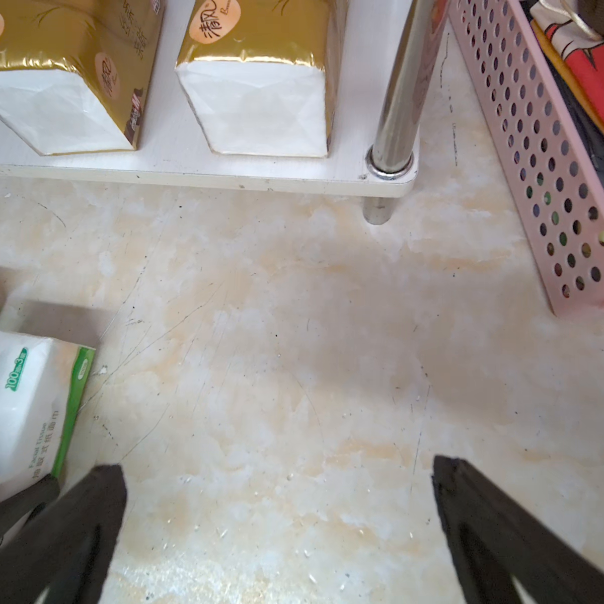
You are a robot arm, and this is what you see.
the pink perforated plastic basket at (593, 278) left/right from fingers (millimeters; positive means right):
194
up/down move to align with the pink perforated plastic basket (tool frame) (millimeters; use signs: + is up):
5
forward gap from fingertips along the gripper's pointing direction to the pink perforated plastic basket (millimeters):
130
